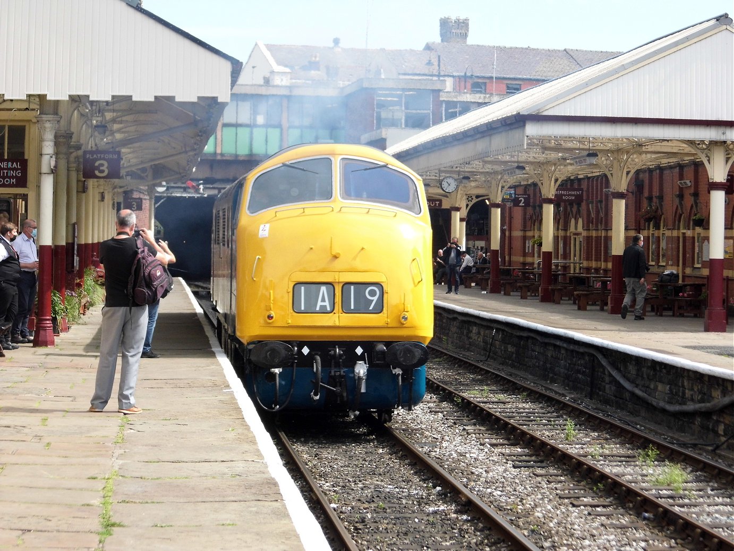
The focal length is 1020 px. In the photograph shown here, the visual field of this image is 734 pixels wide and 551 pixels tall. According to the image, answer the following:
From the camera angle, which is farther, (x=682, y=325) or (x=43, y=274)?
(x=682, y=325)

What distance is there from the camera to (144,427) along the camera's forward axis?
8594mm

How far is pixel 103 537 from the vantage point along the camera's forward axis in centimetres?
534

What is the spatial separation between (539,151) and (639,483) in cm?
1499

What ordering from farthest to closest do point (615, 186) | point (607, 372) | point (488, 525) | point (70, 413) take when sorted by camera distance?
point (615, 186) → point (607, 372) → point (70, 413) → point (488, 525)

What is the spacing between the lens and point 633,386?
12859 mm

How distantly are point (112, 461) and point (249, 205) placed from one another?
412 centimetres

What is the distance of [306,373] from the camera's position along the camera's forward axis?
33.5 ft

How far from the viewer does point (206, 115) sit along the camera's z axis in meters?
16.8

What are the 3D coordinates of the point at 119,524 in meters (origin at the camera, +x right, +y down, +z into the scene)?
(-1.36, 1.37, 5.60)

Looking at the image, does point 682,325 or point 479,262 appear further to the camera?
point 479,262

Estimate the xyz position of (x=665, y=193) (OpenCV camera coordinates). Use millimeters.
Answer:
(7783, -2145, 26469)

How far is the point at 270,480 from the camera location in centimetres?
689

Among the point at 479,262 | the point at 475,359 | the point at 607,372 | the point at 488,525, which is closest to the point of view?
the point at 488,525

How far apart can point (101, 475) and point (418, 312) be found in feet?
13.6

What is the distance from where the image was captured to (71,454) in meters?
7.39

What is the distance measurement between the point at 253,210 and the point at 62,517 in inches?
214

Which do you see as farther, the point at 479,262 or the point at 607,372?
the point at 479,262

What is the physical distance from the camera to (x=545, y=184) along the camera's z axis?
89.9 ft

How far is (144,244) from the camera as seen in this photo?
12141mm

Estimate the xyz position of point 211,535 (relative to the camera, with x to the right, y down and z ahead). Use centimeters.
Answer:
(-85, 141, 553)

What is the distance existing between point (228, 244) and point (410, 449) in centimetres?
384

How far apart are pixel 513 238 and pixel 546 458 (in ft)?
108
